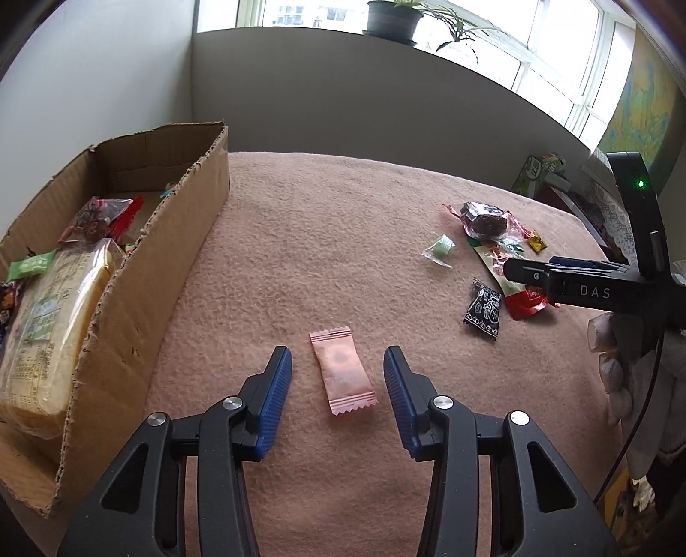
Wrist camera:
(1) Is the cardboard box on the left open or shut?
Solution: The cardboard box is open at the top.
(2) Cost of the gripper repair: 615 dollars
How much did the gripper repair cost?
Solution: 615 dollars
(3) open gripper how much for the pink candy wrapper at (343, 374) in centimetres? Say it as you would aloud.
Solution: Two centimetres.
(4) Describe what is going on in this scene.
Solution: A gripper with two dark jaws is positioned around a small wrapped packet on a soft pinkish surface. A box holding packaged food stands on the left, and more wrapped snacks lie on the right near another black device held in a gloved hand. Behind them are a grey wall and bright windows with a potted plant.
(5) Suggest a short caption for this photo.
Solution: Gripper reaching for a wrapped snack
